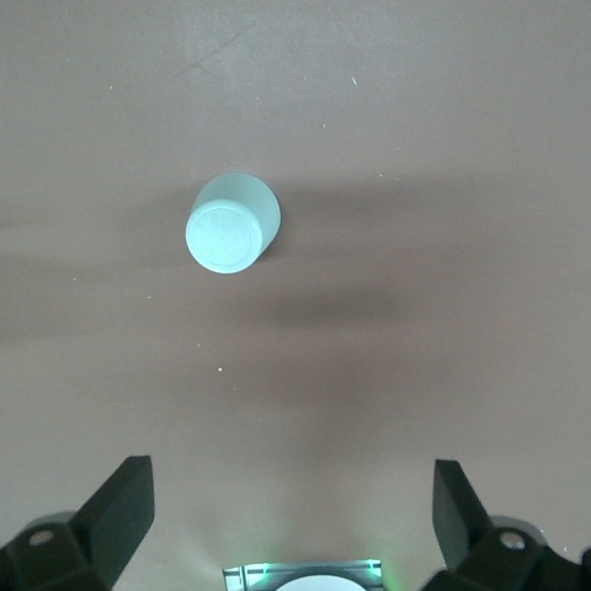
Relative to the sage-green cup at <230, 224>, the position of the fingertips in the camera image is lower.
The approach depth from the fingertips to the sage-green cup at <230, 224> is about 19 centimetres.
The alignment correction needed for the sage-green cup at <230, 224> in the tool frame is 6 centimetres to the left and 9 centimetres up.
